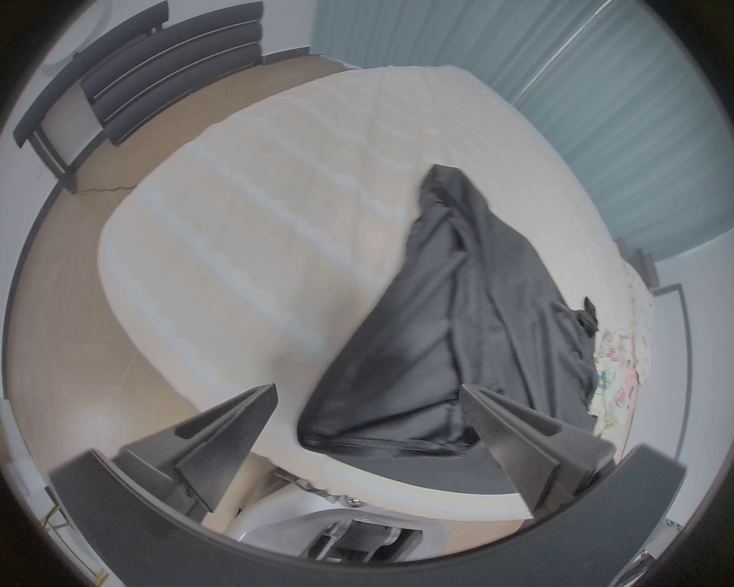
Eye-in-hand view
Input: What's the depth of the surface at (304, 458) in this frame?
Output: approx. 140 millimetres
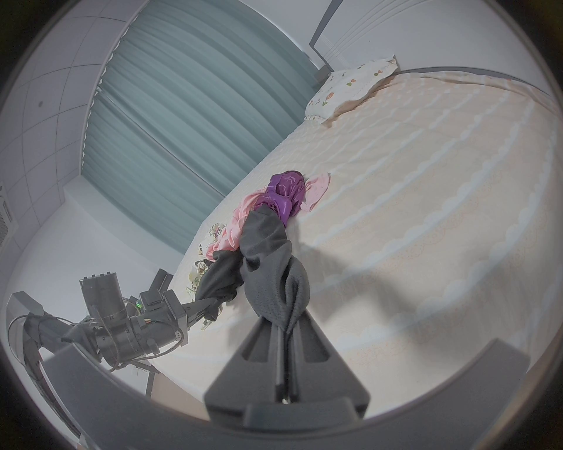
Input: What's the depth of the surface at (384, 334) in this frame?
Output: approx. 106 millimetres
